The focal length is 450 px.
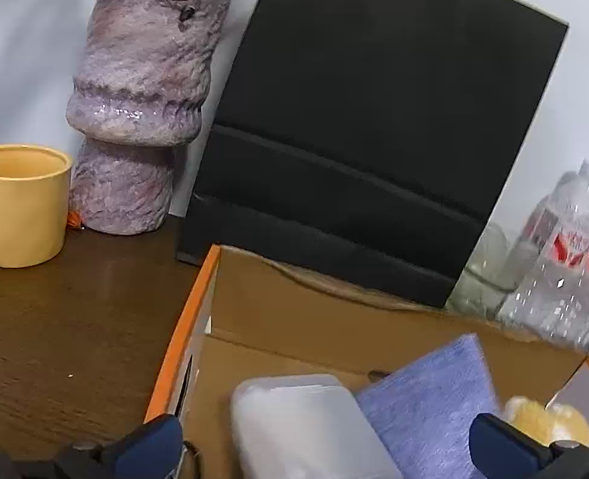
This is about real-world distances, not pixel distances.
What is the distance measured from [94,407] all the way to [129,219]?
0.221 metres

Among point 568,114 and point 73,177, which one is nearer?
point 73,177

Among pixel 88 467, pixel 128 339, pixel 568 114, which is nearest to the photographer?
pixel 88 467

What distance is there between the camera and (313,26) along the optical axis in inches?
13.51

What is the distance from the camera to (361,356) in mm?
324

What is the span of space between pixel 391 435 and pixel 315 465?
58 millimetres

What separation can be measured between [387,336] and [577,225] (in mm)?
297

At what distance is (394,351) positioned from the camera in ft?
1.060

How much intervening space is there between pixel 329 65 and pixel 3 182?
268 millimetres

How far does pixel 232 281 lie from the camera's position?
29.9 centimetres

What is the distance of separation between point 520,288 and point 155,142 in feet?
1.391

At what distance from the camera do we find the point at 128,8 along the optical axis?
32.2 centimetres

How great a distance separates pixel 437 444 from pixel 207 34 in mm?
359

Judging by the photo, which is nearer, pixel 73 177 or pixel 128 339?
pixel 128 339

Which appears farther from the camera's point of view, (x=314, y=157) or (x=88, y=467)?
(x=314, y=157)

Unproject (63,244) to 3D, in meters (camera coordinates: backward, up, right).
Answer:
(-0.369, 0.002, -0.207)

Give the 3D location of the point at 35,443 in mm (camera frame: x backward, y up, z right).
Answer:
(-190, -100, -138)

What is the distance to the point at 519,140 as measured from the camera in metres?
0.349

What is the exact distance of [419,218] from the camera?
0.387m

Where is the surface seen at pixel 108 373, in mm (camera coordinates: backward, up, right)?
(-255, -79, -117)

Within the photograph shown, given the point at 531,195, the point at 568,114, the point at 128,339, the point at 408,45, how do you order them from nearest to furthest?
the point at 128,339
the point at 408,45
the point at 568,114
the point at 531,195

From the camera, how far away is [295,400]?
21.7 centimetres

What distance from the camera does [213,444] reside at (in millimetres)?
230
